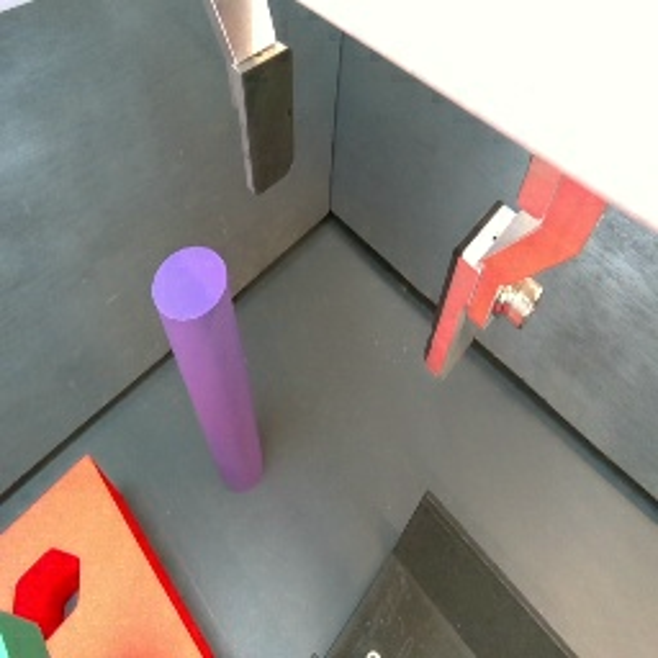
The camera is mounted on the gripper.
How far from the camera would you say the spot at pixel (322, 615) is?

I'd estimate 25.1 centimeters.

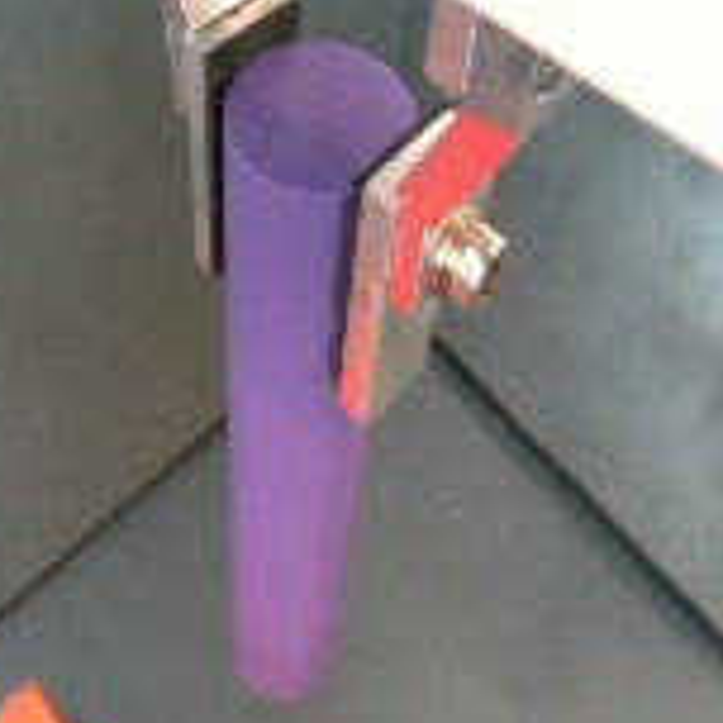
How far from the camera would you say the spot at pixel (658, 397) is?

I'd estimate 40.0 centimeters.

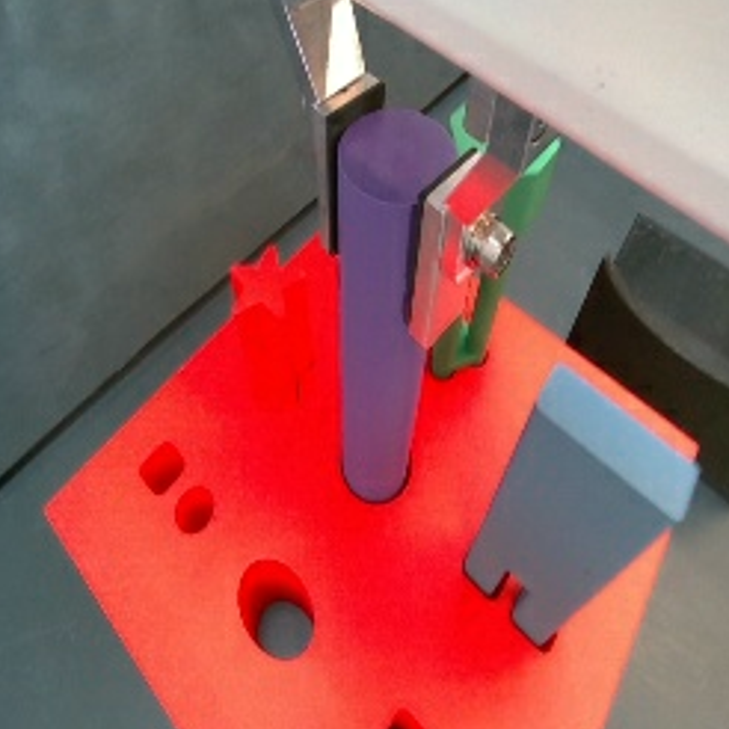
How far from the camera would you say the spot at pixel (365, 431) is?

I'd estimate 18.8 centimeters.

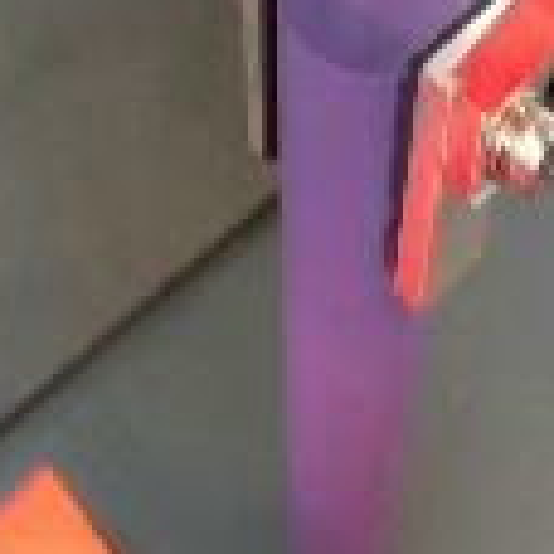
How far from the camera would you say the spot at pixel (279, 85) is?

I'd estimate 14.5 centimeters.

